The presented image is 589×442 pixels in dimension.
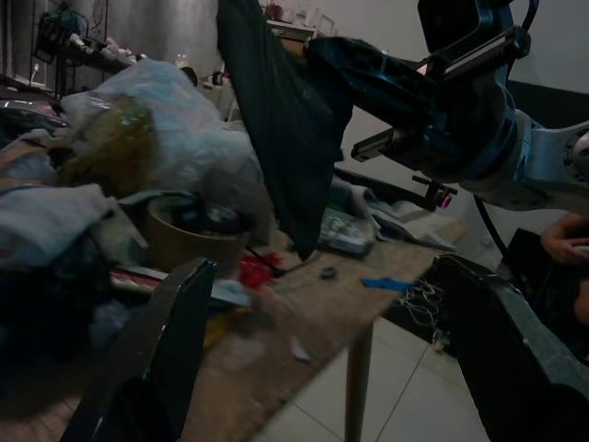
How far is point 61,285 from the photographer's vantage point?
0.21 meters

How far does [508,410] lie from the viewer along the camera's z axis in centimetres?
7.2

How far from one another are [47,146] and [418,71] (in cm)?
33.6

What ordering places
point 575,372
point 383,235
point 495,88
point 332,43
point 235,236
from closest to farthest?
1. point 575,372
2. point 332,43
3. point 495,88
4. point 235,236
5. point 383,235

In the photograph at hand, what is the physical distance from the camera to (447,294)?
0.10 metres

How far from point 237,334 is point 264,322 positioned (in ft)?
0.09

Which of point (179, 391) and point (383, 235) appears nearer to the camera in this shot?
point (179, 391)

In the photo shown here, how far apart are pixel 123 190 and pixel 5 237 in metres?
0.15

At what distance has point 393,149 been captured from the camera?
213 mm

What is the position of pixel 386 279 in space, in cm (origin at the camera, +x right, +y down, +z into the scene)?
(9.7, 6.5, 41.3)

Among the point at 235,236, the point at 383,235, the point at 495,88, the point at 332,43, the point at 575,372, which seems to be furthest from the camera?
the point at 383,235

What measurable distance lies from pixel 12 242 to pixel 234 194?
19.0 cm

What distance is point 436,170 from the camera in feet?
0.76

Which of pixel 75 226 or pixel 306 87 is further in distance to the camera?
pixel 75 226

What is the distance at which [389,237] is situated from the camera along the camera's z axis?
55.2 centimetres

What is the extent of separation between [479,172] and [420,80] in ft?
0.29

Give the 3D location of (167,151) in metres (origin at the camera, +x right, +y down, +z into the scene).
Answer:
(-0.127, -0.067, 0.363)

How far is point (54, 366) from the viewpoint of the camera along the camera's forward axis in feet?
0.63

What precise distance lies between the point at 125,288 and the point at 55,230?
0.05 m

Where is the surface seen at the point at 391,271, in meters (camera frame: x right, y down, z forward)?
(0.109, 0.060, 0.442)

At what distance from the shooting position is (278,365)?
0.24m

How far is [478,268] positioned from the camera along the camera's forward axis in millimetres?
92
